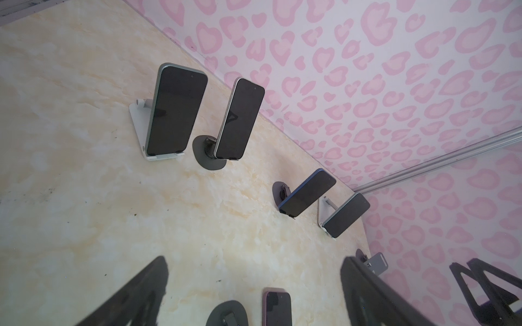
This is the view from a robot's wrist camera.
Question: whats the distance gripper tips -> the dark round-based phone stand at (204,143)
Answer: 0.347 m

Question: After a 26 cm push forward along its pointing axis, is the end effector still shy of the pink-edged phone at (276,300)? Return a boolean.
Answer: False

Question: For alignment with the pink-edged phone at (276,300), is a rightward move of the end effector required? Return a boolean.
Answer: True

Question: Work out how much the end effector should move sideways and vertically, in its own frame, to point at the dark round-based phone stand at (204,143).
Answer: 0.108 m left, 0.059 m down

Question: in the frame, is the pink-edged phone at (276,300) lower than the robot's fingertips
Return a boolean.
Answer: True

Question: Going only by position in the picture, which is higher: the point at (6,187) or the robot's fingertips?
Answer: The point at (6,187)

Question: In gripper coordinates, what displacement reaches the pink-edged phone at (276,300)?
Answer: 0.046 m right, 0.297 m down, 0.144 m forward

